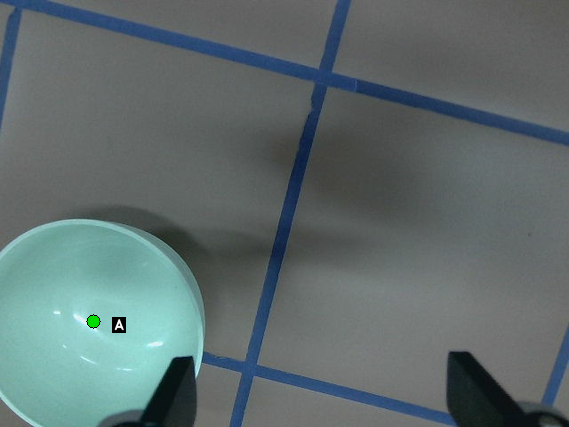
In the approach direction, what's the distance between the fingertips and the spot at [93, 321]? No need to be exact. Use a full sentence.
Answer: Counting only the direction the gripper points, the spot at [93, 321] is ahead of the jaw tips by 6 in.
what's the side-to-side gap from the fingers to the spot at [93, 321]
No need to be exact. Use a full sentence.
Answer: The TCP must translate sideways to align with the spot at [93, 321], by 6 in to the left.
